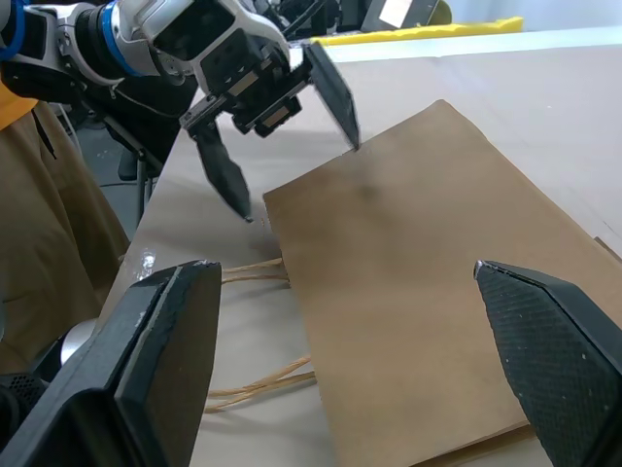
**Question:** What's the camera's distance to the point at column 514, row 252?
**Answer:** Approximately 0.175 metres.

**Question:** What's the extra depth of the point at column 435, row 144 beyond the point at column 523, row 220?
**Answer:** Approximately 0.053 metres.

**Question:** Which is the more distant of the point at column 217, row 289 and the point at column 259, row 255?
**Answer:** The point at column 259, row 255.

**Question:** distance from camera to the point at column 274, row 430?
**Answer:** Approximately 0.185 metres.

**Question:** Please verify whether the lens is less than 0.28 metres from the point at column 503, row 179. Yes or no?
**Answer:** Yes.

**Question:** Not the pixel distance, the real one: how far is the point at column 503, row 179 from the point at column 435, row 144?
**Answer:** Approximately 0.050 metres.

